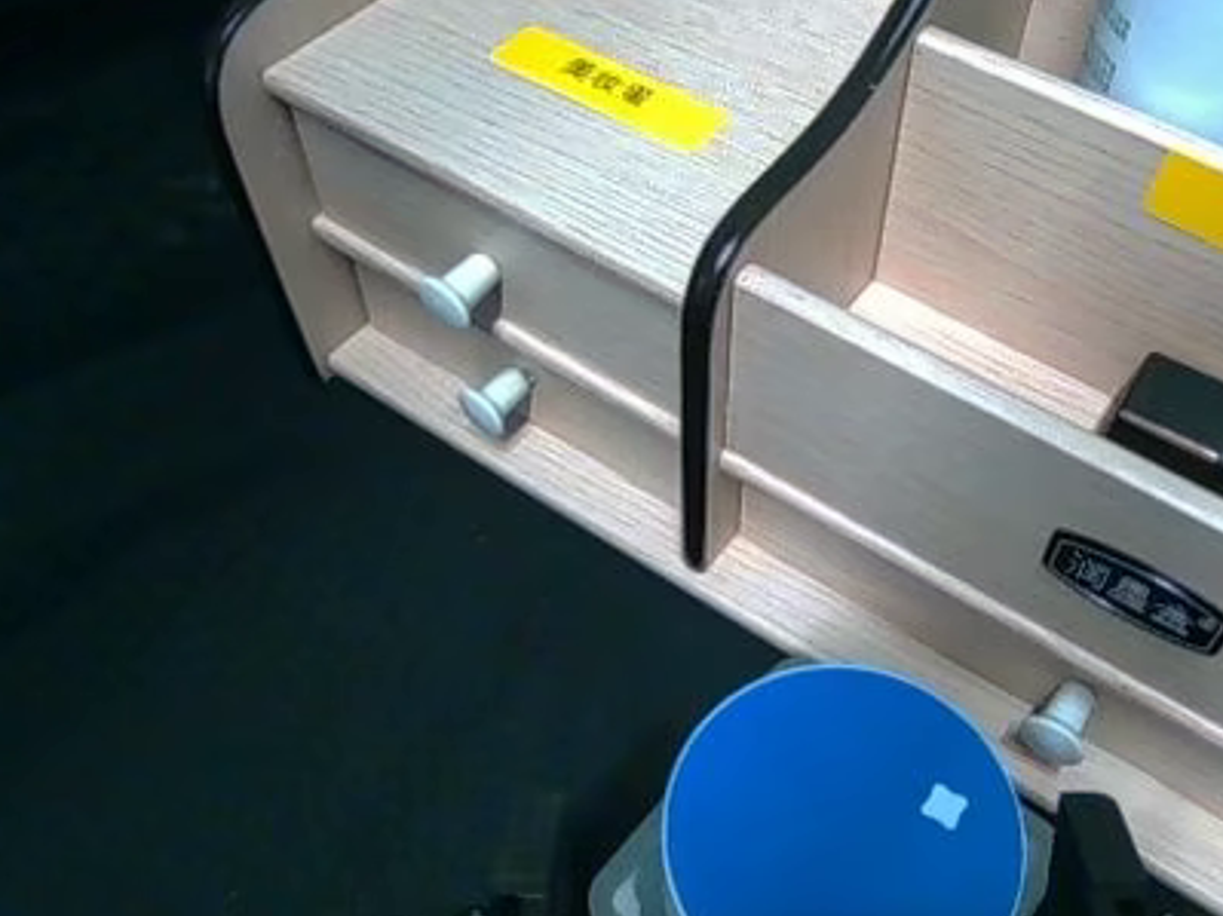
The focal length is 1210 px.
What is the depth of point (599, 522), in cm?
26.6
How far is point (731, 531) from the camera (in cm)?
25.7
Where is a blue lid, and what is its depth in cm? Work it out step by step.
Pixel: (841, 819)
Edge pixels: (663, 842), (1025, 842)
Size in pixels = 1025 - 663 = 362 px
Real size ≈ 5.2 cm
Depth = focal length * real size / size in pixels = 1210 * 5.2 / 362 = 17.4 cm
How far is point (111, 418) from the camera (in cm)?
28.1
